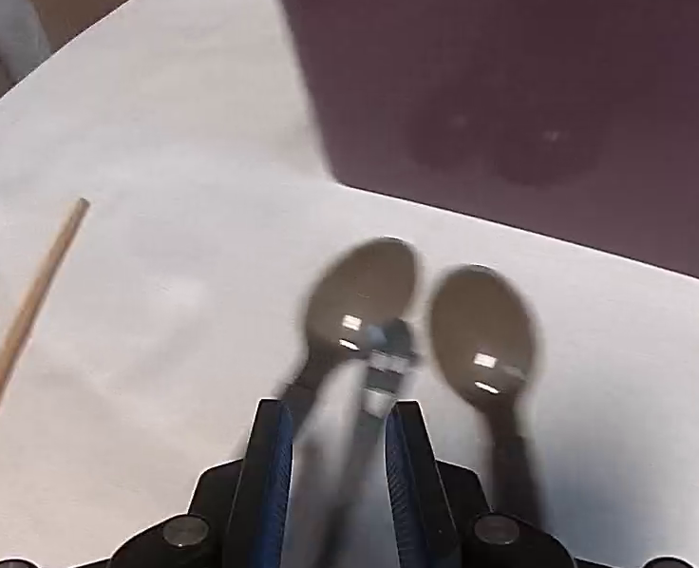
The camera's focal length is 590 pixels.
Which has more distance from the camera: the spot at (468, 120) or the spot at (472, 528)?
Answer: the spot at (468, 120)
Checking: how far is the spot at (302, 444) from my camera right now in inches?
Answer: Close to 6.1 inches.
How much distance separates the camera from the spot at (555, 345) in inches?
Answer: The depth is 6.4 inches.
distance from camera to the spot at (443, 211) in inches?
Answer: It's 8.0 inches away.
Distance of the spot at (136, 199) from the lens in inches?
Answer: Roughly 9.1 inches from the viewpoint.
